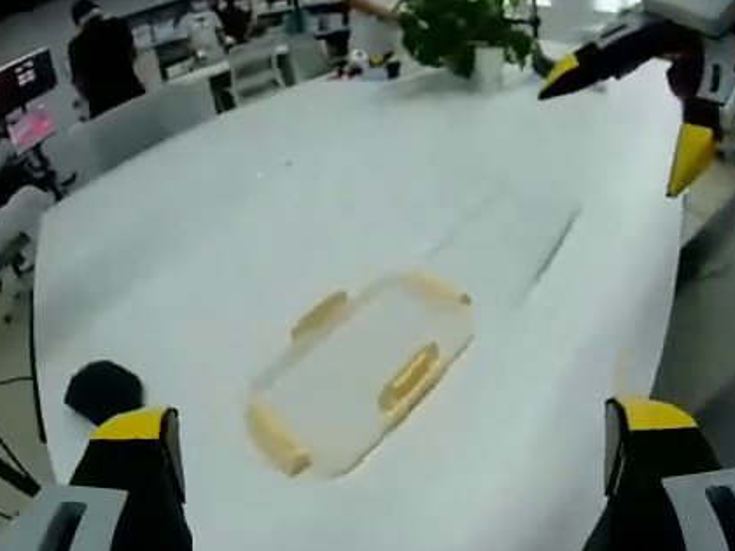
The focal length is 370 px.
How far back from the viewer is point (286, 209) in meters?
0.50

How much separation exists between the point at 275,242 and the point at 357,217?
0.10m

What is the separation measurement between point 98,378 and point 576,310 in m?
0.44

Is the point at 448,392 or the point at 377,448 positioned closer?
the point at 377,448

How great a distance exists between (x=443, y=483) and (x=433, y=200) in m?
0.34

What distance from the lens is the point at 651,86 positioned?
2.637 ft

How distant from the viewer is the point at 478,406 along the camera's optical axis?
0.25 metres

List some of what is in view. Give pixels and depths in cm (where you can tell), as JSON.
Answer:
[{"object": "clear plastic food container", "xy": [359, 373]}, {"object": "white worktop", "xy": [261, 219], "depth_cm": 48.8}, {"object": "black mouse", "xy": [104, 387], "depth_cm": 26.7}]

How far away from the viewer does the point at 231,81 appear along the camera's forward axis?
2.53m

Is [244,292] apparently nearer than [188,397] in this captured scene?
No

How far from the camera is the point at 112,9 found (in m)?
2.75

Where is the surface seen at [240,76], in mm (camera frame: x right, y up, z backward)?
(-1052, 1567, -2551)

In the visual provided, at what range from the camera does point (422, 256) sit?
379 mm

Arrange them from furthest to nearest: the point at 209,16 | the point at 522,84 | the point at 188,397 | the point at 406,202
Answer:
1. the point at 209,16
2. the point at 522,84
3. the point at 406,202
4. the point at 188,397

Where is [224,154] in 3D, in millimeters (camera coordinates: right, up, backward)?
(-308, 250, -722)

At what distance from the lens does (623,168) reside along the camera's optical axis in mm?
451

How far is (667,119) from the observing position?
1.930ft

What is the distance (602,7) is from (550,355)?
18.662 ft
